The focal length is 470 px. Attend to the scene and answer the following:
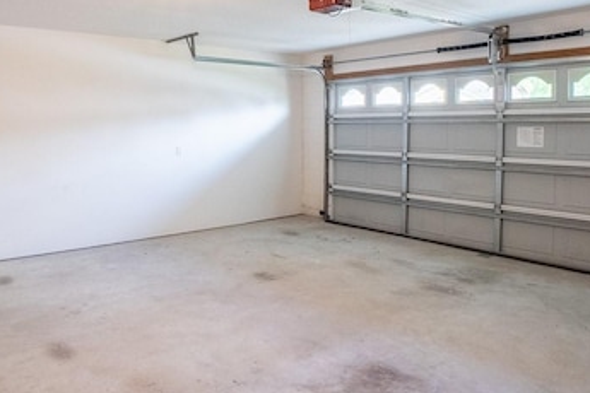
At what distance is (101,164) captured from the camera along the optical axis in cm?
527

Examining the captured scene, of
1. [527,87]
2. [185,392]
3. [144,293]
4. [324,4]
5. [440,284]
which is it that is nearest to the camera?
[185,392]

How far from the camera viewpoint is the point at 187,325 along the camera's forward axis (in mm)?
3426

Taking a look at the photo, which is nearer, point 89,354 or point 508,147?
point 89,354

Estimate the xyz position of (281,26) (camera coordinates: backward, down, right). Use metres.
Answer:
(-5.19, -1.91, -0.17)

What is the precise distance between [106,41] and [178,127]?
1.42 metres

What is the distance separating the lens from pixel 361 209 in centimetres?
703

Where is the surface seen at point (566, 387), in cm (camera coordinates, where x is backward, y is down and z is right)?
(-306, 101, 142)

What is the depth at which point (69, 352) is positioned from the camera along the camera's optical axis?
2.89 meters

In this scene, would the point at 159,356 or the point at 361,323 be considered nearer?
the point at 159,356

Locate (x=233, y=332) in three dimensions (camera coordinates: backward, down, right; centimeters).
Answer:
(-339, 93, -46)

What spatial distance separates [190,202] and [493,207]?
11.7 ft

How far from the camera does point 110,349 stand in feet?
9.78

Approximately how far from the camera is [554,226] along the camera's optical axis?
554 cm

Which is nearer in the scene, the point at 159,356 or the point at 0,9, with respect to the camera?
the point at 159,356

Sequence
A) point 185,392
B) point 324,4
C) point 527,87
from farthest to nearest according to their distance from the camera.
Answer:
point 527,87, point 324,4, point 185,392

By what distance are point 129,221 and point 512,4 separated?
4.62m

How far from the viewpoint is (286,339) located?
336 centimetres

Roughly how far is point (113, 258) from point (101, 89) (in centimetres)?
195

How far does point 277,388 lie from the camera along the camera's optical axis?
9.02ft

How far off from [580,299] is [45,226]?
504cm

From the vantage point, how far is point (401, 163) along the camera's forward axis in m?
6.53

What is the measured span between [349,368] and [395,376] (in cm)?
25
